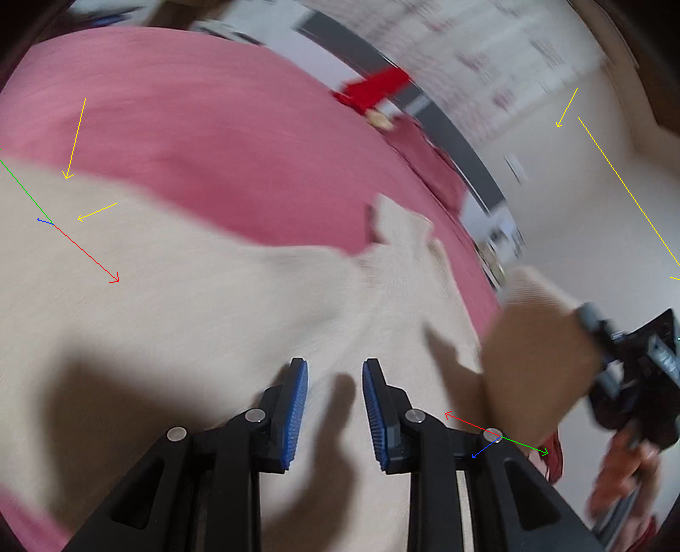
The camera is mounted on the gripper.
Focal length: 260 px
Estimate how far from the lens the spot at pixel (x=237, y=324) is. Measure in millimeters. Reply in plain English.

Looks like 111 mm.

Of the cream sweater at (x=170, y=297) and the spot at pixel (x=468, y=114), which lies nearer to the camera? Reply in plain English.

The cream sweater at (x=170, y=297), by the look of it.

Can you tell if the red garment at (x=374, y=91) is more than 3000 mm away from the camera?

No

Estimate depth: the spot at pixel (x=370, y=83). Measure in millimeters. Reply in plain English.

Looks like 1124 mm.

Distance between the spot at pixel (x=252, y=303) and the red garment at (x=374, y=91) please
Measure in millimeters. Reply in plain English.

It's about 1571 mm.

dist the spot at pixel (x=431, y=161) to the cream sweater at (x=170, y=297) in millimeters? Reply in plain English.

About 1580 mm.

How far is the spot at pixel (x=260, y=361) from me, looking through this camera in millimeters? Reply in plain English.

Approximately 111 mm.

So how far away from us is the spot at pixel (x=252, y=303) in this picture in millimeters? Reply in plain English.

Around 122 mm.

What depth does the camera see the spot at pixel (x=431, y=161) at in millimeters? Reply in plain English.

Roughly 1318 mm from the viewpoint.

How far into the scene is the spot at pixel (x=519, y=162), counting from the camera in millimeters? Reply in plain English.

I'd estimate 1452 mm.

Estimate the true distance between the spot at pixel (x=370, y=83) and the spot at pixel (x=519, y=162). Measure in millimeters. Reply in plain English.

About 1262 mm apart.

